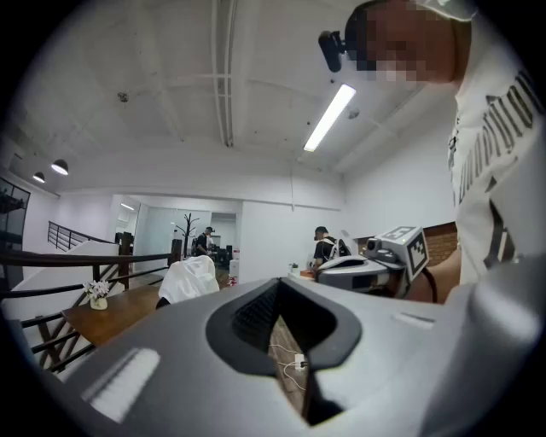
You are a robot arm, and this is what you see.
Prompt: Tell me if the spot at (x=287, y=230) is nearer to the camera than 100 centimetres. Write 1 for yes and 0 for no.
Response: 0

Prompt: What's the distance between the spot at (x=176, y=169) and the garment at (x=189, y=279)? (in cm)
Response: 284 centimetres.

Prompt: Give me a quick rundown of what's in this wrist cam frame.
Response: It's a fisheye view over a grey gripper with black jaws, in a bright white room with a long ceiling light. A person in a white patterned top stands close on the right, near a second grey device with black-and-white markers on it. Further back there are two people in dark caps, a wooden table with white flowers, something draped in white, and dark railings.

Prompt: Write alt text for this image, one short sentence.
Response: Fisheye view from a grey gripper in a white room, with a person standing close by on the right.

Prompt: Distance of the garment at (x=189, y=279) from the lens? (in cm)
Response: 54 centimetres.

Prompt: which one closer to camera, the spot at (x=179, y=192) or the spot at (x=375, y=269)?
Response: The spot at (x=375, y=269).

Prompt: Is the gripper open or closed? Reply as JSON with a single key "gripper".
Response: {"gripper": "open"}

